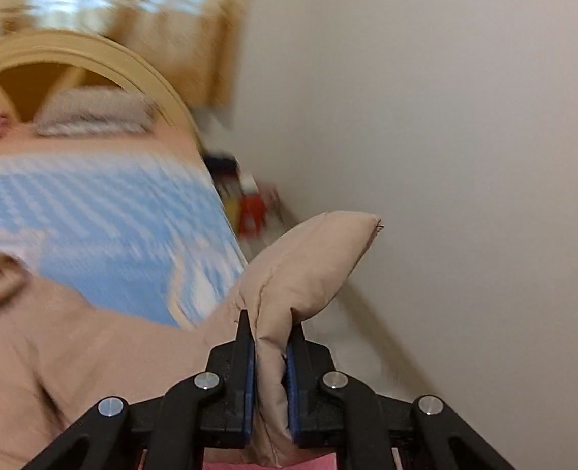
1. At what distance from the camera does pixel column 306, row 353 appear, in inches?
3.5 in
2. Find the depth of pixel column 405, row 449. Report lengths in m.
0.061 m
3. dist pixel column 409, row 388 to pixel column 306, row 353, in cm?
137.2 cm
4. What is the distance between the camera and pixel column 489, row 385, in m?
0.825 m
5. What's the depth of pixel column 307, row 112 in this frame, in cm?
163.9 cm
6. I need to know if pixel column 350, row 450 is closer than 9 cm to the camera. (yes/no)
yes
